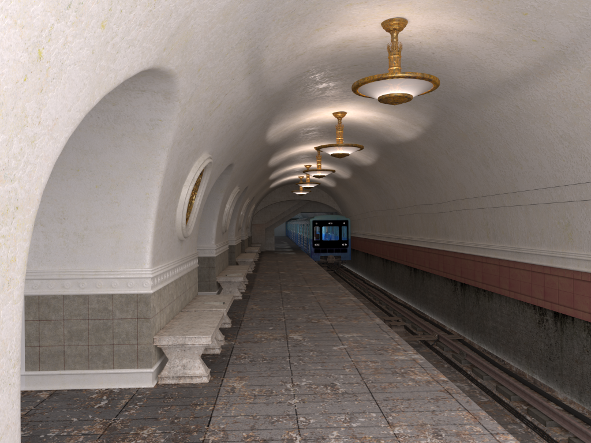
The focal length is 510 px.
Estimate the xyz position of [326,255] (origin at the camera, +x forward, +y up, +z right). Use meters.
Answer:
(27.03, -1.78, 1.63)

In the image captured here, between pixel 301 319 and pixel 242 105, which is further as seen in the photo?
pixel 301 319

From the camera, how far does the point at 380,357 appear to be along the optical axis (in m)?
6.39

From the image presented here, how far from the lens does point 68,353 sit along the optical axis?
529 centimetres

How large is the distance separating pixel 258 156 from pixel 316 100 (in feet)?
10.7

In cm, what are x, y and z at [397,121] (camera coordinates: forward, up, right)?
(1062, 208, 212)

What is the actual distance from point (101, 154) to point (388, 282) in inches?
627

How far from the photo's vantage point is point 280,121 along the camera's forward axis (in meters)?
9.94

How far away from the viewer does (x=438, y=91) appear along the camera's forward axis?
8.15m

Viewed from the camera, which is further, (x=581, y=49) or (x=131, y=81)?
(x=581, y=49)

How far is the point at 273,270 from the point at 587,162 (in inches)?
515

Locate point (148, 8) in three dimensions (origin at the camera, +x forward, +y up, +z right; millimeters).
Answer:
(2915, 1215, -840)

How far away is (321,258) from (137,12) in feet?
87.3

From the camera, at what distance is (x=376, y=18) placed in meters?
5.78

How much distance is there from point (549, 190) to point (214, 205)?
6.60m

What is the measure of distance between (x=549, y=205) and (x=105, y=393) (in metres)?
6.65

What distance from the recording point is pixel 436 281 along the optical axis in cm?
1388

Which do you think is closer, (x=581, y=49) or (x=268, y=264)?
(x=581, y=49)

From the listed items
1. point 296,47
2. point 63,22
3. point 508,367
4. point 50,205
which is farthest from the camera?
point 508,367

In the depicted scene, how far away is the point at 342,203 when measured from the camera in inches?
1100

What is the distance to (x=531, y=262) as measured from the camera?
849 cm

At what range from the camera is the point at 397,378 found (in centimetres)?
551

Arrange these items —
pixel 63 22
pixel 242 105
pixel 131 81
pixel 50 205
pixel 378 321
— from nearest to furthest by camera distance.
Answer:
pixel 63 22 → pixel 131 81 → pixel 50 205 → pixel 242 105 → pixel 378 321
